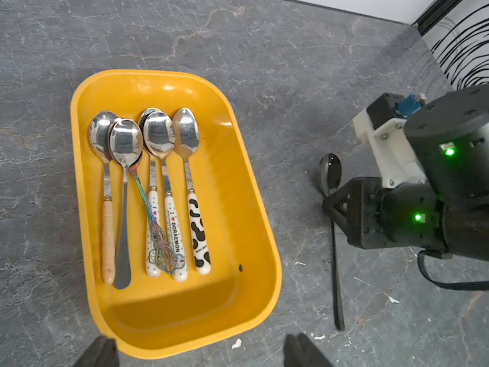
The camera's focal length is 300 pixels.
[request] how far is the small steel spoon @ <186, 126> in front of gripper along the direction its pointing
Round it.
[reply] 28 centimeters more.
[request] Operator check: the small steel spoon @ <186, 126> left or right of TCP?
[reply] Left for the small steel spoon @ <186, 126>.
